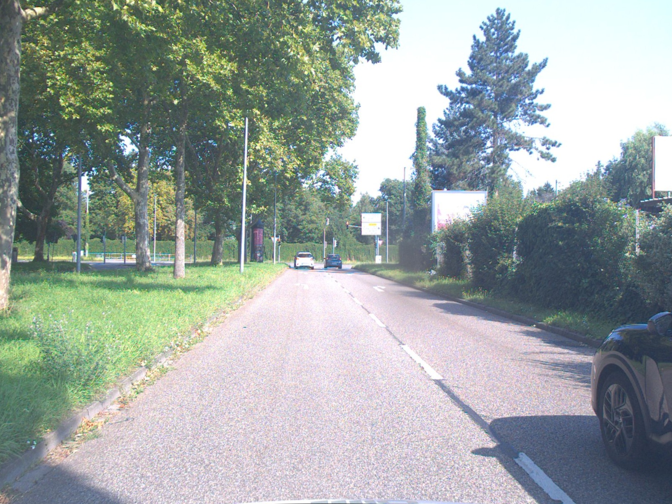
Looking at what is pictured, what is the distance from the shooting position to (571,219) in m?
15.9

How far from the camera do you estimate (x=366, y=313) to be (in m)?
17.2

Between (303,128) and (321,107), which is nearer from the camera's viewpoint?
(321,107)

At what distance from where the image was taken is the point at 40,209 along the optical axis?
67.1 metres

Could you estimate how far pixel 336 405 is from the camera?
6837mm

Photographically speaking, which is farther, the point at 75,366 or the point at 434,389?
the point at 434,389

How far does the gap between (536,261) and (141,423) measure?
14.0m

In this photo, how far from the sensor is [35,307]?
12.2 metres

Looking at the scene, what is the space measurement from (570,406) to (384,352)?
12.6 feet

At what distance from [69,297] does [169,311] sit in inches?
155

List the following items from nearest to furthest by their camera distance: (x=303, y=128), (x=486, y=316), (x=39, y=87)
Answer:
(x=486, y=316) < (x=39, y=87) < (x=303, y=128)

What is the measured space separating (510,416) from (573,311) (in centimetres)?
943

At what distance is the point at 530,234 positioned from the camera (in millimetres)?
18300

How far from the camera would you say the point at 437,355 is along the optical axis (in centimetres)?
1028

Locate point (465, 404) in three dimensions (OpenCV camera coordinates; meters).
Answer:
(1.35, 1.51, 7.08)

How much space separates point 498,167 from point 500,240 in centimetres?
2679

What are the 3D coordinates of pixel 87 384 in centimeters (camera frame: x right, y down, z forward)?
(-230, 116, 625)

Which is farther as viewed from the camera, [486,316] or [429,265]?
[429,265]

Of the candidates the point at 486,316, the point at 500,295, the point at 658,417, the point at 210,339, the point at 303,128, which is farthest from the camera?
the point at 303,128

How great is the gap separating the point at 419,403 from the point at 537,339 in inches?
250

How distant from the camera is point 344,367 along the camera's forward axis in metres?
9.11

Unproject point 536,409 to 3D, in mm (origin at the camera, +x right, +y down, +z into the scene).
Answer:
(2029, 1511, 6878)

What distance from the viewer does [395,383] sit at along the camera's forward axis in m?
8.14
